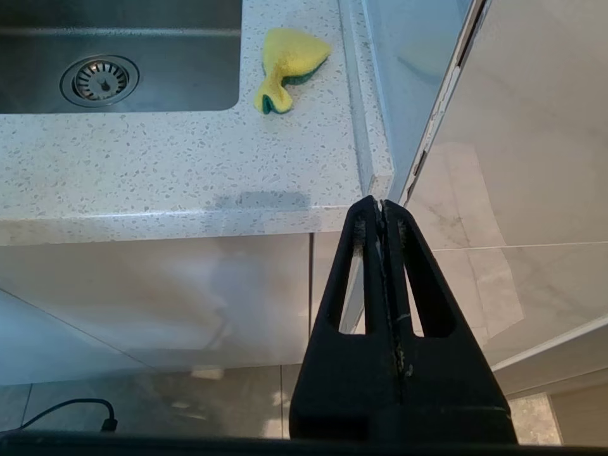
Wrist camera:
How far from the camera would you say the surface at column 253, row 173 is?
308 millimeters
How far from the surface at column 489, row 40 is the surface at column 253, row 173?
190 millimeters
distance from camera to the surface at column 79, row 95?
651 millimeters
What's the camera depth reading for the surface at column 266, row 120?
336 millimeters
